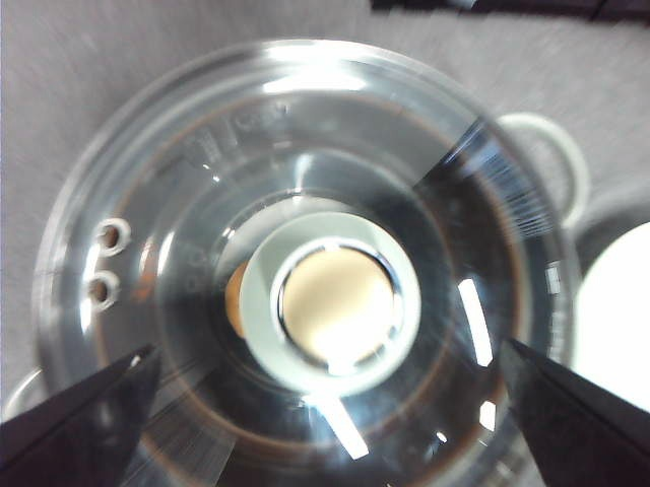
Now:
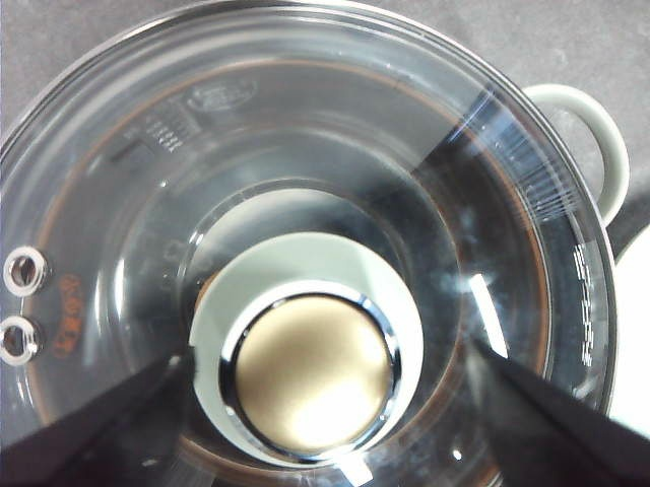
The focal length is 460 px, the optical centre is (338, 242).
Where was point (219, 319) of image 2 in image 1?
[265, 274]
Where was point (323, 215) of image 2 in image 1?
hidden
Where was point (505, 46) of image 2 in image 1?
[491, 86]
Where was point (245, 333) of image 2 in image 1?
[291, 271]
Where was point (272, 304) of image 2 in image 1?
[311, 253]
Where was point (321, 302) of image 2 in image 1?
[345, 253]
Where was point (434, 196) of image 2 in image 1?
[428, 206]
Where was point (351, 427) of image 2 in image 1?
[366, 345]
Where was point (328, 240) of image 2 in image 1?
[349, 218]
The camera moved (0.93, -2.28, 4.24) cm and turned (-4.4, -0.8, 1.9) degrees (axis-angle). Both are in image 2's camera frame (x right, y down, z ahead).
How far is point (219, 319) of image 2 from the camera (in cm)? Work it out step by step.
Match in image 1: (265, 274)
Lens distortion: small
Without the rotation = (265, 274) rotated by (4.4, 0.8, -1.9) degrees = (272, 241)
Parallax in y = 241 - 319 = -78 px
Pixels from centre = 241 - 242 = -1 px
Depth = (focal length · move down - pixels from centre · move ahead) / parallax = (460 · (-2.28) - (-1) · 4.24) / (-78) = (-1048.8 - (-4.24)) / (-78) = -1044.56 / (-78) = 13.4 cm
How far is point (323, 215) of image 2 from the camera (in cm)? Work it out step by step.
Match in image 1: hidden, so can't triangulate
Depth ≈ 27.7 cm
